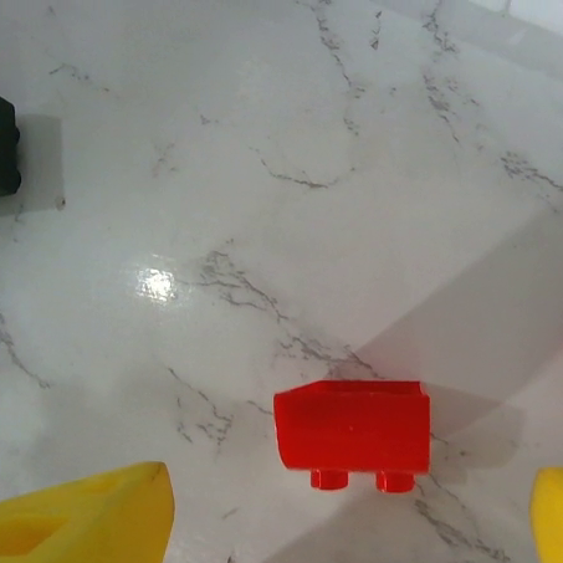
From this vantage point, how far off is the red brick in cm? A rough figure will do. Answer in JSON.
Answer:
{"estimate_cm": 10}
